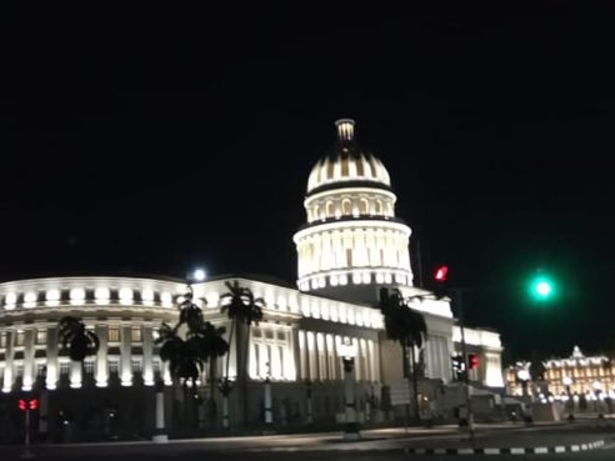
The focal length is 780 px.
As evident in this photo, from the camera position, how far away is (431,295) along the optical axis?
3160cm

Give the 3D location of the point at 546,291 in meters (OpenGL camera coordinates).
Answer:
(8.05, -2.08, -26.19)

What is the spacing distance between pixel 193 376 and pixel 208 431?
701cm

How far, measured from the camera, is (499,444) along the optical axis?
1415 inches

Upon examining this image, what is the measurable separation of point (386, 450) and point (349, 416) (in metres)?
15.3

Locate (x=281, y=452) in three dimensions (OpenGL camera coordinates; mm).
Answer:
(-1166, -10137, -35004)

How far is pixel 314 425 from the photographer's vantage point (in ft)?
249

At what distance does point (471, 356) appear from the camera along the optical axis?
3829cm

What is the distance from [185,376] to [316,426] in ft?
47.2

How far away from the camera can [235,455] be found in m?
34.8

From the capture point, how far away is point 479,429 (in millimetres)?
64287

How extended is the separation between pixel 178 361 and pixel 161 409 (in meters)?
8.98

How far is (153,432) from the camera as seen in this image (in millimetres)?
72061

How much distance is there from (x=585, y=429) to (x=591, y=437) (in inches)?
550

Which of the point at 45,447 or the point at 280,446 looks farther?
the point at 45,447

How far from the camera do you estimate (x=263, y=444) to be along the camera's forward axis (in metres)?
45.6

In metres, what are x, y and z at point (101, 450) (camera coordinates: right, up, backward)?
(-12.68, -13.59, -47.44)

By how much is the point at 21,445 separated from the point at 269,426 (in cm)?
2379

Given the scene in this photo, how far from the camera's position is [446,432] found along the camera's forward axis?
5605 centimetres
